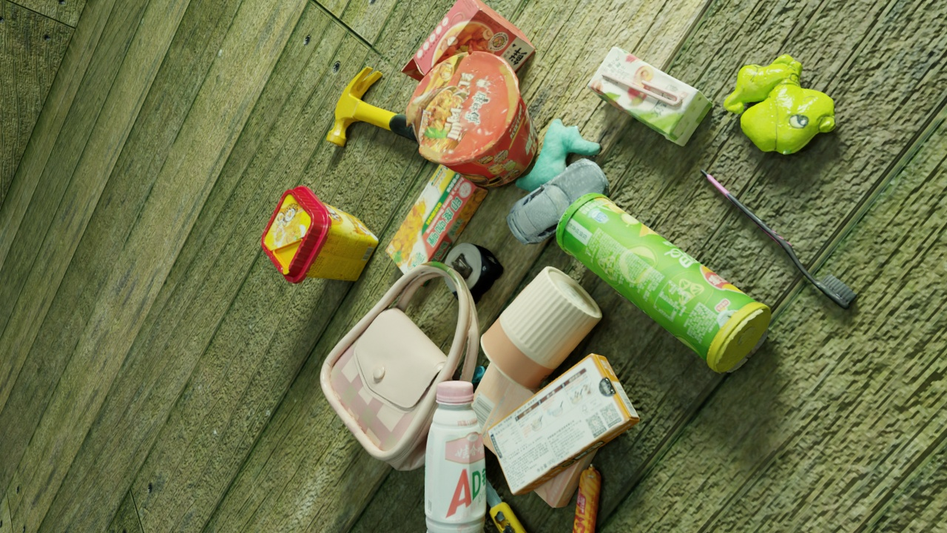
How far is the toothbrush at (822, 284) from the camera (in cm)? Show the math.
Edges: (700, 171), (856, 297)
Real size parallel to the image plane ≈ 18.0 cm
Size in the image = √((856 - 700)² + (297 - 171)²) = 201 px
Focal length ≈ 680 px
Depth = focal length · real size / size in the image = 680 · 18.0 / 201 = 60.9 cm
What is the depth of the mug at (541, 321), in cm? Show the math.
Edges: (579, 284), (501, 371)
Real size parallel to the image plane ≈ 12.5 cm
Size in the image = √((579 - 501)² + (371 - 284)²) = 117 px
Depth = focal length · real size / size in the image = 680 · 12.5 / 117 = 72.6 cm
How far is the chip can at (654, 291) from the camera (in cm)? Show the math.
Edges: (562, 216), (757, 349)
Real size parallel to the image plane ≈ 22.5 cm
Size in the image = √((757 - 562)² + (349 - 216)²) = 236 px
Depth = focal length · real size / size in the image = 680 · 22.5 / 236 = 64.8 cm
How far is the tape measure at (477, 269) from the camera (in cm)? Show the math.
Edges: (489, 250), (452, 294)
Real size parallel to the image plane ≈ 7.0 cm
Size in the image = √((489 - 452)² + (294 - 250)²) = 57 px
Depth = focal length · real size / size in the image = 680 · 7.0 / 57 = 83.5 cm
